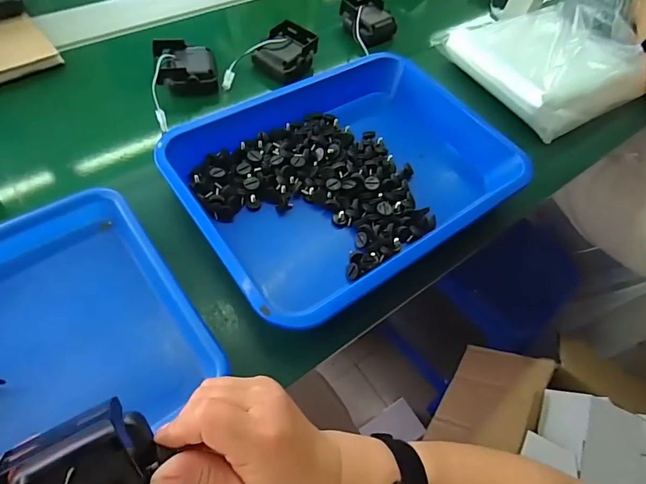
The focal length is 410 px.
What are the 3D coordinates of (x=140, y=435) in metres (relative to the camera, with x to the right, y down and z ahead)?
(-0.105, 0.111, 0.236)

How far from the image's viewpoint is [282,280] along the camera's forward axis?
41.9cm

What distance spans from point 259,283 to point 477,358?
1.871 ft

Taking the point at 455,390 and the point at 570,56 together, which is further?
the point at 455,390

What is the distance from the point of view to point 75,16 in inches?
24.06

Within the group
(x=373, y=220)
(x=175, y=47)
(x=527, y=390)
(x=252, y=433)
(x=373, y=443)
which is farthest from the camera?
(x=527, y=390)

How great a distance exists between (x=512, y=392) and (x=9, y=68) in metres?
0.909

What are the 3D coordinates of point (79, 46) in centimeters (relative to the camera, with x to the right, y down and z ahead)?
(-33.0, -26.5, 53.7)

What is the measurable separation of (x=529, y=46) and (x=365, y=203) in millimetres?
423

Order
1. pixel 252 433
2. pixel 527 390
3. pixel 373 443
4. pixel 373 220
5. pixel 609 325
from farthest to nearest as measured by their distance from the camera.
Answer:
pixel 609 325
pixel 527 390
pixel 373 220
pixel 373 443
pixel 252 433

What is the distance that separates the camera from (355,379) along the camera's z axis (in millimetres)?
1128

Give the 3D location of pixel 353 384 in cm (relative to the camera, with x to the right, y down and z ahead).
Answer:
(8.0, 38.0, 112.4)

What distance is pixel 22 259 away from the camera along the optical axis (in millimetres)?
380

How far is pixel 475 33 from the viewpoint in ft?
2.001

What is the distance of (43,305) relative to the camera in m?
0.380

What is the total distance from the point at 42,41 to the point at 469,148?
578 mm

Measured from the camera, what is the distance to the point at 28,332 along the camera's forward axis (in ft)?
1.200

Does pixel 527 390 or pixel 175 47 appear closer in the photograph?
pixel 175 47

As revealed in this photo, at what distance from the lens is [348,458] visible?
276 millimetres

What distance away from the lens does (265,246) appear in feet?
1.426

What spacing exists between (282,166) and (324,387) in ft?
1.142

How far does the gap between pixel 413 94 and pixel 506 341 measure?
50.1 cm

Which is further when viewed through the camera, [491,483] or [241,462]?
[491,483]
